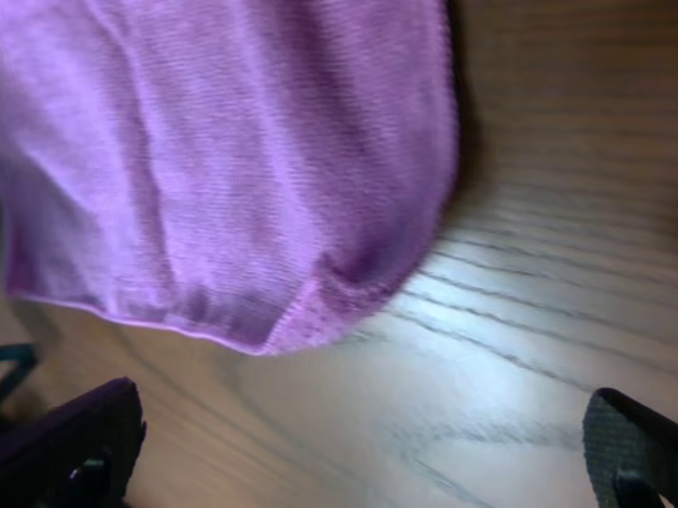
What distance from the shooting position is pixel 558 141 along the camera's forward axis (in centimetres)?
12.2

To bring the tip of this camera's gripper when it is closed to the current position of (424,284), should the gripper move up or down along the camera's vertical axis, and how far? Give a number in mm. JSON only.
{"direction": "up", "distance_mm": 24}

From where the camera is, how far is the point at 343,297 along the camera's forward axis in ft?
0.425

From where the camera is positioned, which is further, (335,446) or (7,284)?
(7,284)

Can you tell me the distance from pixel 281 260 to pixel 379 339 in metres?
0.050

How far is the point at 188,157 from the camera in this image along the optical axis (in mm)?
197

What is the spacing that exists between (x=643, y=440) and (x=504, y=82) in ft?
0.310

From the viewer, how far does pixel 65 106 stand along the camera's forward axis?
0.234 metres

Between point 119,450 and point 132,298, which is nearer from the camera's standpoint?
point 119,450

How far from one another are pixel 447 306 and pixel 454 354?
18mm

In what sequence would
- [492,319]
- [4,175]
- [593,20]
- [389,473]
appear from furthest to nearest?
[4,175]
[389,473]
[492,319]
[593,20]

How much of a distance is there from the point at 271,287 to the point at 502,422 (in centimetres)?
10.2

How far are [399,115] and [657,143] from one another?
0.070 metres

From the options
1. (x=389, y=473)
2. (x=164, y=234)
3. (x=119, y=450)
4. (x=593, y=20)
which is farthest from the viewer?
(x=164, y=234)

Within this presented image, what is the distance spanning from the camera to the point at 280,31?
148mm

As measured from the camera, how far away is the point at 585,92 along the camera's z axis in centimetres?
11.5

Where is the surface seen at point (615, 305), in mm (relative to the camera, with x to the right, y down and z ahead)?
(78, 15, 126)

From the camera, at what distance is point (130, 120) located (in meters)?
0.206

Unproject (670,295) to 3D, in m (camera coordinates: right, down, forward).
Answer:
(0.089, 0.011, 0.118)

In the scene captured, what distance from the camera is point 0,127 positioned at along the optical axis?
0.278 m

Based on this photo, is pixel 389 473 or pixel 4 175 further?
pixel 4 175

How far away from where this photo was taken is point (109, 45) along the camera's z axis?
0.662 ft

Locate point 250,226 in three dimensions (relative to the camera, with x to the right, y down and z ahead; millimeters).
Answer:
(-36, -11, 189)

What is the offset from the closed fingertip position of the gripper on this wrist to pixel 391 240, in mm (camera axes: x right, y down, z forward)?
(13, -39, 55)

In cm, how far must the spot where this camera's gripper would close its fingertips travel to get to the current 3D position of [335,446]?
12.1

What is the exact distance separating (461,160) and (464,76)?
2.4 centimetres

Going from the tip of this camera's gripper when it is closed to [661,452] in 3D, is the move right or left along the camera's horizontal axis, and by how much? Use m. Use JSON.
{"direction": "right", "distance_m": 0.047}
